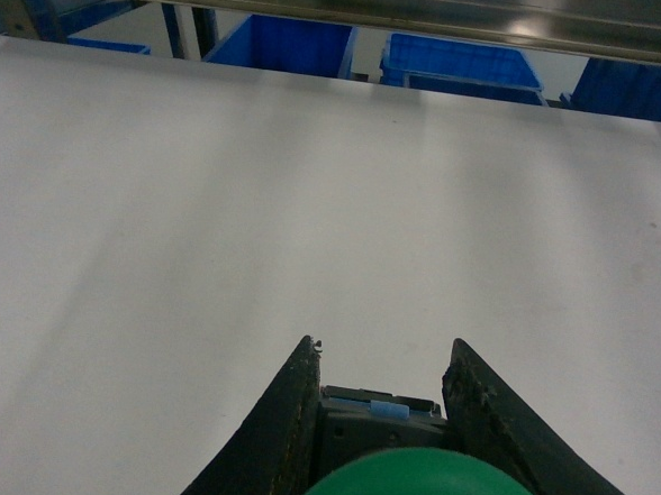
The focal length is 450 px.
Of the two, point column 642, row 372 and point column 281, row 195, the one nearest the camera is point column 642, row 372.
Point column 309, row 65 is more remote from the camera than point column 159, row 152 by 1075 millimetres.
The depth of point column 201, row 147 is 428 millimetres.
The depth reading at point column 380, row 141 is 448 millimetres.
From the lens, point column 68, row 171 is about 400 millimetres away.
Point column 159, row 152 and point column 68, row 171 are 78 millimetres apart.
